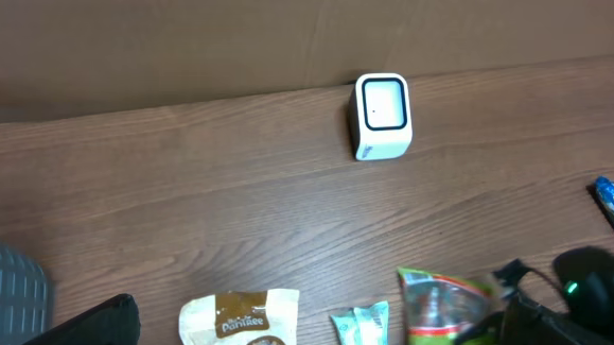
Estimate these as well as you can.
Judging by the wrist camera, the tool tip reaches alignment with the teal packet by moving down.
The side-to-side move that centers the gripper on the teal packet is 0.064 m right.
Centering the tool tip on the grey bin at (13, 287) calls for a sideways translation of 0.320 m left.
The approach-axis offset between the TCP and the grey bin is 0.206 m.
